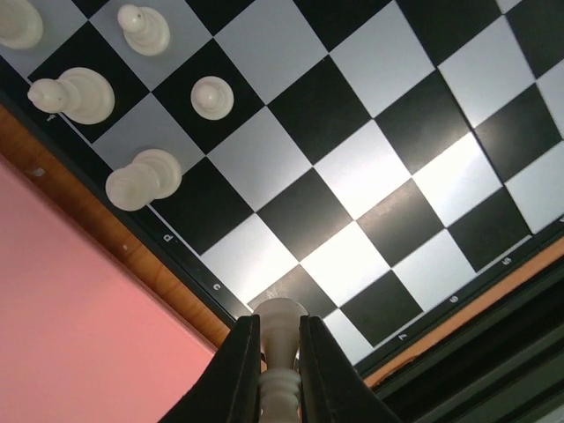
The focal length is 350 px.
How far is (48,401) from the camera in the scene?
7.13 inches

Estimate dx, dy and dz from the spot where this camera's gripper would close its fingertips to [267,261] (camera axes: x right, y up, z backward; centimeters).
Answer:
(-0.6, 1.3, -6.1)

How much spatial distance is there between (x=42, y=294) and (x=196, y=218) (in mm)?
89

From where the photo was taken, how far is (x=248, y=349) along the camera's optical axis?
0.072 meters

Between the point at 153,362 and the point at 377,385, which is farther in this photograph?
the point at 377,385

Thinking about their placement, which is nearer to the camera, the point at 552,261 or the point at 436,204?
the point at 436,204

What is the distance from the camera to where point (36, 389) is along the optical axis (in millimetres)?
178

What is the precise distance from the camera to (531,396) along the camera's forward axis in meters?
0.216

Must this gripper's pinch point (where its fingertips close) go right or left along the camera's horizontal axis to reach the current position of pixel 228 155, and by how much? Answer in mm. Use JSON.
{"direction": "left", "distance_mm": 21}

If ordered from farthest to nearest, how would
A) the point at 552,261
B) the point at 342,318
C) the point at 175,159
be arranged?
the point at 552,261 > the point at 342,318 > the point at 175,159

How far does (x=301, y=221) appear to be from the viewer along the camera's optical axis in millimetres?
152

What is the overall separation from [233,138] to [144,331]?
10.9 cm

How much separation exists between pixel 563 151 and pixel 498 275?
0.064m

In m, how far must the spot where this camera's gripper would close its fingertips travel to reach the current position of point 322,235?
0.067

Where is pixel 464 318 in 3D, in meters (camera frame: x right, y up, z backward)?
(0.106, -0.060, -0.195)

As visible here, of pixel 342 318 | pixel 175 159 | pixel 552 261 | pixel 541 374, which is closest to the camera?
pixel 175 159

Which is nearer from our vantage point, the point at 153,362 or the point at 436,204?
the point at 436,204

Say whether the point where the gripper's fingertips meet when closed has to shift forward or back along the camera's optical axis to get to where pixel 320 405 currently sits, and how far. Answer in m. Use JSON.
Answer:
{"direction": "back", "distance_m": 0.040}

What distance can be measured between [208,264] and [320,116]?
3.15 inches

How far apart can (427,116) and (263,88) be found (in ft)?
0.229

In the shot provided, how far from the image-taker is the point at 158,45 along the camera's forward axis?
0.122 m

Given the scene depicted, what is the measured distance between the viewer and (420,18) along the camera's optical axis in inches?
5.23

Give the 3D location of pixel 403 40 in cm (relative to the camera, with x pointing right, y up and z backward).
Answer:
(4.9, 6.8, -13.5)

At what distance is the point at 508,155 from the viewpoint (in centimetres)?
15.2

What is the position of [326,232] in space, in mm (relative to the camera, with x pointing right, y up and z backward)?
(21, -8, -155)

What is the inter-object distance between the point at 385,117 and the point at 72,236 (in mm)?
149

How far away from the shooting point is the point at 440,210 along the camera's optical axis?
0.157 metres
